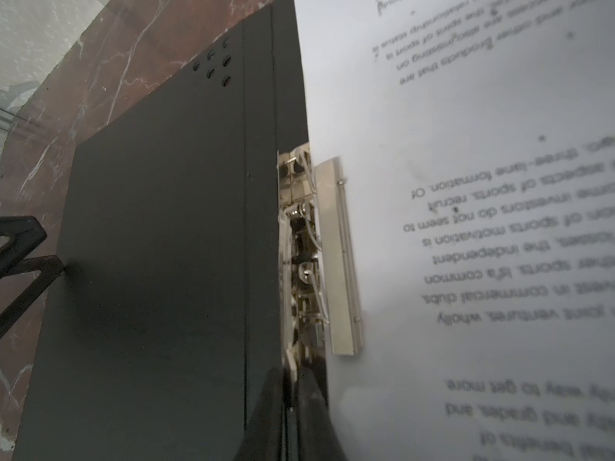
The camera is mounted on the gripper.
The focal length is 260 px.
1. Does the point at column 120, row 32 or the point at column 473, row 116 sit farther from the camera?
The point at column 120, row 32.
2. Has the point at column 149, row 179 got more than 33 centimeters of space between it and the camera?
Nope.
3. Give an estimate of the distance between the point at column 120, row 32 and the point at column 149, row 179.
Approximately 22.6 centimeters.
